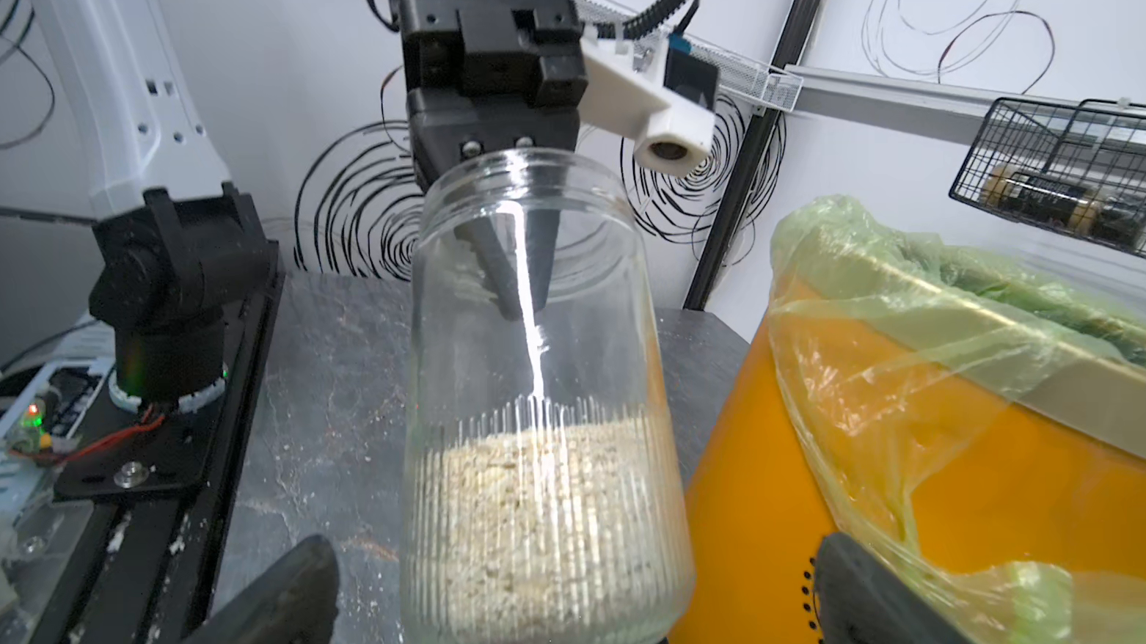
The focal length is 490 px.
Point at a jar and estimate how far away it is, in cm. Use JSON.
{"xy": [546, 540], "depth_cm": 10.9}
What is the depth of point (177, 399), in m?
0.354
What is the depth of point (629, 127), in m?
0.238
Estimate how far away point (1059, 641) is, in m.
0.169
